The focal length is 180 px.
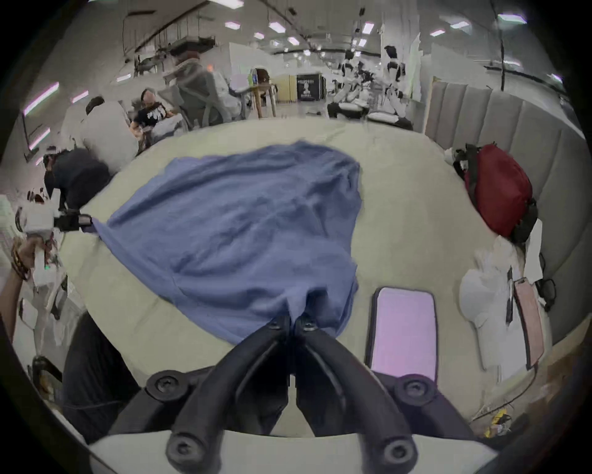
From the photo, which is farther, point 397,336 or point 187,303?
point 187,303

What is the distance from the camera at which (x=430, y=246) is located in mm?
215

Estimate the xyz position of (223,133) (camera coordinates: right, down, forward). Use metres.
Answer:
(-0.388, -0.557, 0.784)

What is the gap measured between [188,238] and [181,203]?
0.114m

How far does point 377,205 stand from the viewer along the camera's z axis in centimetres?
28.3

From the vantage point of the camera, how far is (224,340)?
0.487 ft

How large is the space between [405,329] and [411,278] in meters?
0.070

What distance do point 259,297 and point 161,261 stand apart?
160mm

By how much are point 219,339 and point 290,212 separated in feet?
0.598

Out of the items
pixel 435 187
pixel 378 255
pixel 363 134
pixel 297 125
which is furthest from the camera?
pixel 297 125

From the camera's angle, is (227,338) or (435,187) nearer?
(227,338)

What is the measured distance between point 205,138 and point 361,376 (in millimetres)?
1041

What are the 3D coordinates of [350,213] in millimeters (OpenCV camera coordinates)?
(86, -37, 267)

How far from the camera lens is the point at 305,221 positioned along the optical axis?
0.238m

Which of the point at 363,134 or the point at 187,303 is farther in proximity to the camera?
the point at 363,134

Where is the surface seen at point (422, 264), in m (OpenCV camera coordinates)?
(0.172, 0.037, 0.196)

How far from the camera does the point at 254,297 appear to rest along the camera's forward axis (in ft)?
0.567

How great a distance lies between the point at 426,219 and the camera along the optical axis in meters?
0.256

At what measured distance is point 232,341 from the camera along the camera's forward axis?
147 mm

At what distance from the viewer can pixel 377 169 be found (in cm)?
38.2

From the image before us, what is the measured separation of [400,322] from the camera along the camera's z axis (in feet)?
0.479

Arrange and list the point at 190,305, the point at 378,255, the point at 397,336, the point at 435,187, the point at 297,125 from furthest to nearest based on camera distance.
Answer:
the point at 297,125 > the point at 435,187 > the point at 378,255 > the point at 190,305 > the point at 397,336

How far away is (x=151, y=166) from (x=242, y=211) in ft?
2.457
